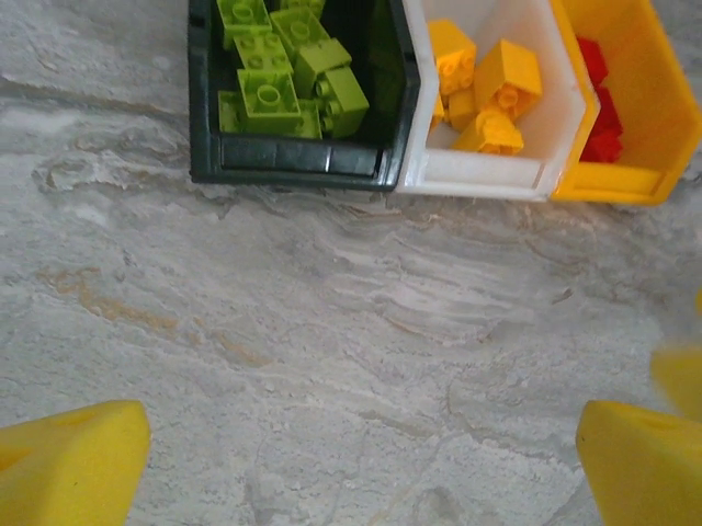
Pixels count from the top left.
> In the direction the fingers point, how far is the yellow bin near (647, 82) ahead of the jaws in centimetres?
31.6 centimetres
> In the direction the fingers point, how far is the white bin near (434, 169) ahead of the jaws in centimetres?
20.0 centimetres
> In the direction the fingers point, how far is the orange lego near (508, 76) ahead of the jaws in centimetres?
24.2 centimetres
> Does the end effector need a leftward or rightward shift to align with the yellow bin near (647, 82)?
Right
